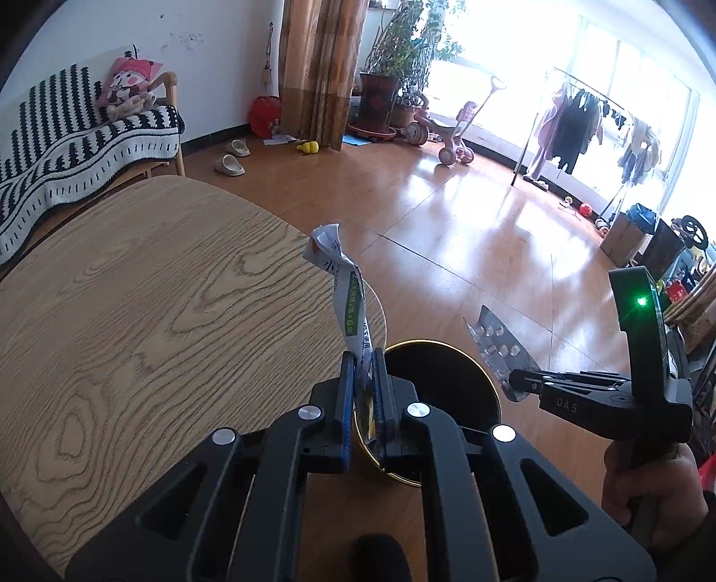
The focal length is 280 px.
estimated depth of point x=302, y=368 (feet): 0.6
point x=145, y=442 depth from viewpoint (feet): 0.4
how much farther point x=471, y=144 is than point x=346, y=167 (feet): 3.1
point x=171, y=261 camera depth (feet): 0.8
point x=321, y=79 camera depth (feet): 4.7
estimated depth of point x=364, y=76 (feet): 5.7
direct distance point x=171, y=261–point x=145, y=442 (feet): 0.6
